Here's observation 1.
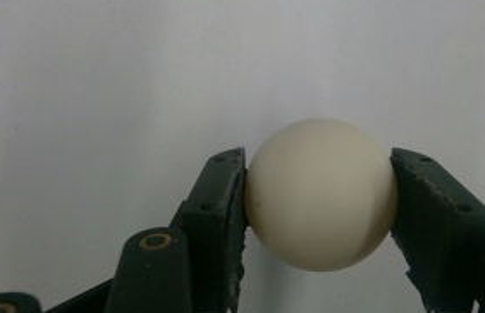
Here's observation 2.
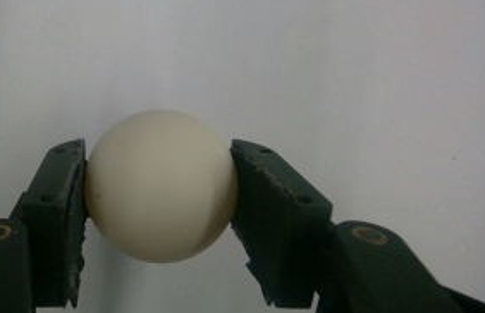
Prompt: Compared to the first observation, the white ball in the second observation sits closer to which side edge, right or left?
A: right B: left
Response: B

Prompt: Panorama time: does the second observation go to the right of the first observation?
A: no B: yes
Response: B

